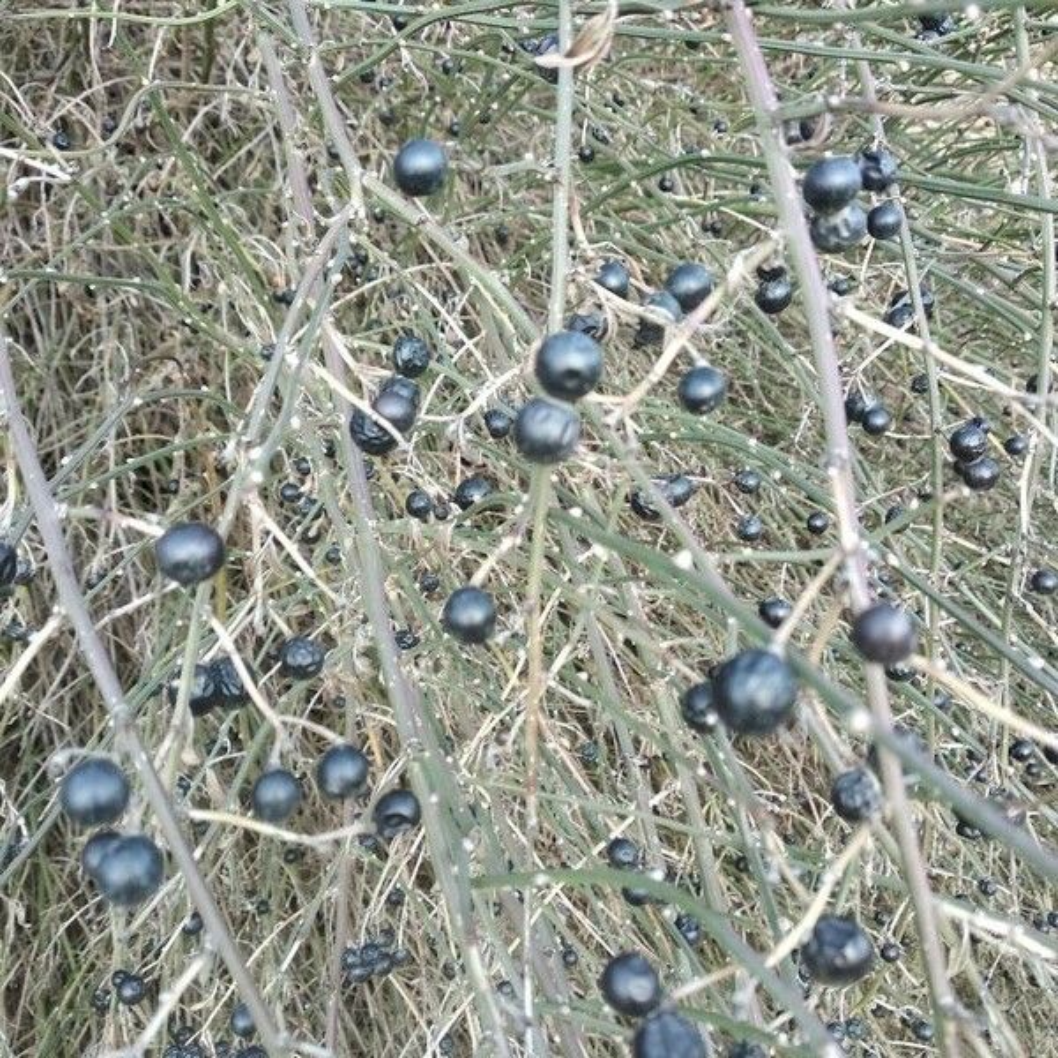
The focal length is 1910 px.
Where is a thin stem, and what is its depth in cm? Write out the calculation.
Position in the image: (845, 487)
Opposite edges: (739, 0), (951, 1051)
Size in pixels = √((951 - 739)² + (1051 - 0)²) = 1072 px
Actual size ≈ 11.7 cm
Depth = focal length × actual size / size in pixels = 1910 × 11.7 / 1072 = 20.8 cm
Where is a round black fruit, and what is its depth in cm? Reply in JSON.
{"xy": [753, 692], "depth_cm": 18.8}
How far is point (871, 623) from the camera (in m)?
0.188
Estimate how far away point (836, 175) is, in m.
0.236
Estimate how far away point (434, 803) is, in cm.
22.9
